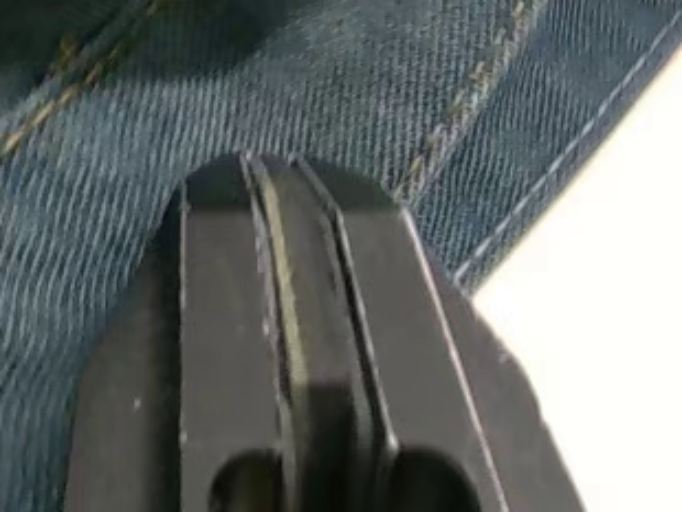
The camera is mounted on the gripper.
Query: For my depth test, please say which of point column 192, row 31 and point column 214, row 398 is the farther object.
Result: Point column 192, row 31 is the farther one.
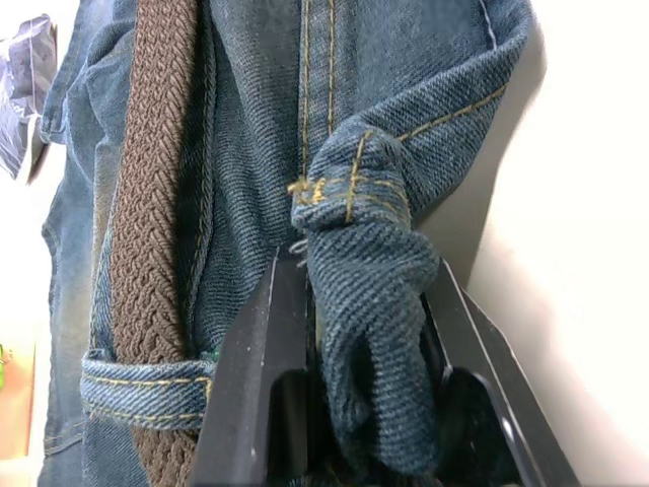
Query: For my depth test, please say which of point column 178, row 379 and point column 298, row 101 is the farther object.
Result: Point column 298, row 101 is the farther one.
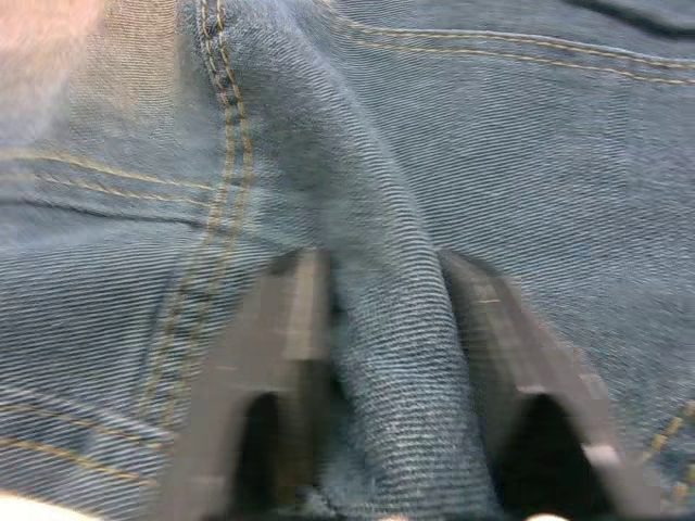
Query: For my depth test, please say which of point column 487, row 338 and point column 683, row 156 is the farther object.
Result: Point column 683, row 156 is the farther one.
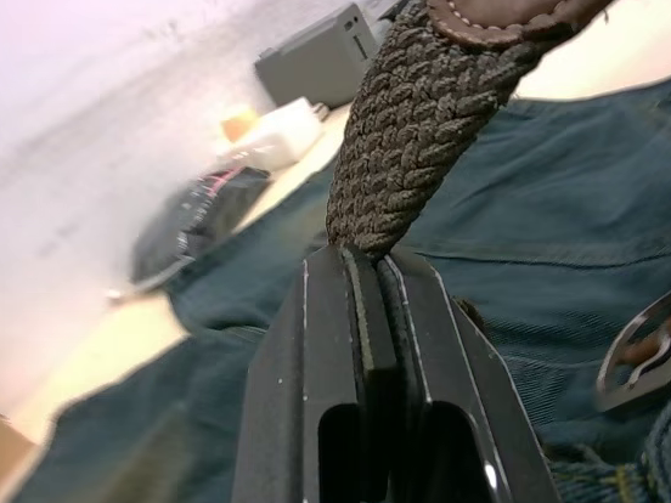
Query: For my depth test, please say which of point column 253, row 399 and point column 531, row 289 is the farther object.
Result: Point column 531, row 289 is the farther one.
